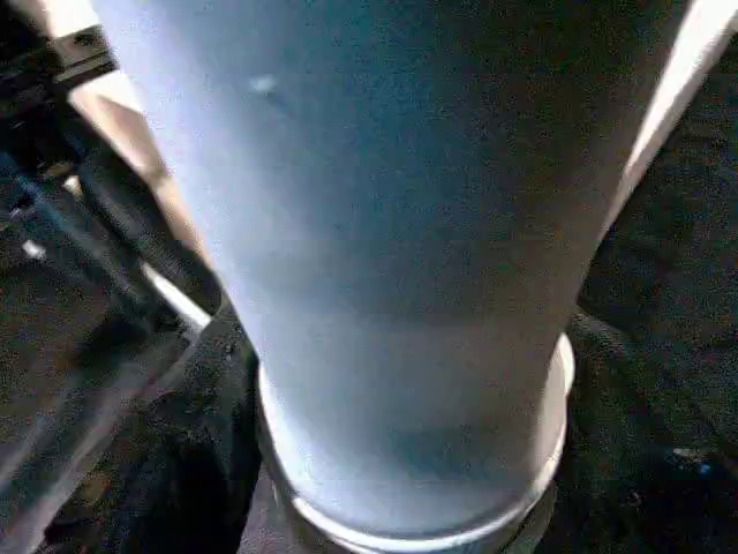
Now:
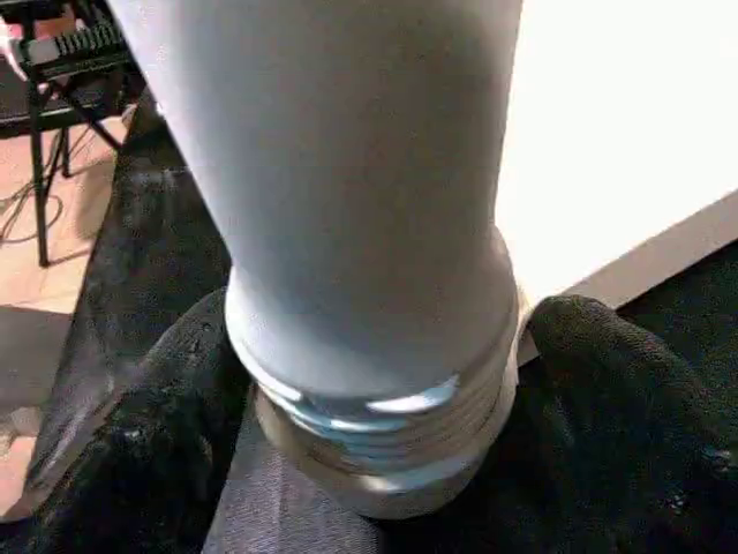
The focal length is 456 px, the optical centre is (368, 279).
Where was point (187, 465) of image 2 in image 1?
on the gripper
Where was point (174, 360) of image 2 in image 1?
on the gripper
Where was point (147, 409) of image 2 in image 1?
on the gripper
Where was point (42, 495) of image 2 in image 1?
on the gripper
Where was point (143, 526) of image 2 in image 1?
on the gripper
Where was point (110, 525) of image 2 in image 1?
on the gripper
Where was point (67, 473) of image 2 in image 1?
on the gripper
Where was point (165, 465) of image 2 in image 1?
on the gripper
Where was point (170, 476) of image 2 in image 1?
on the gripper
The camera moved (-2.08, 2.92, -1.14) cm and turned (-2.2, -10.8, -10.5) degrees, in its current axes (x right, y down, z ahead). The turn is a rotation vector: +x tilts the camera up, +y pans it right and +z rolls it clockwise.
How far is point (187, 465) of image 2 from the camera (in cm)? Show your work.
In image 1: it moves with the camera, so can't triangulate
Estimated depth: about 6.5 cm
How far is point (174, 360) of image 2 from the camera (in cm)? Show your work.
In image 1: it moves with the camera, so can't triangulate
Estimated depth: about 7.2 cm
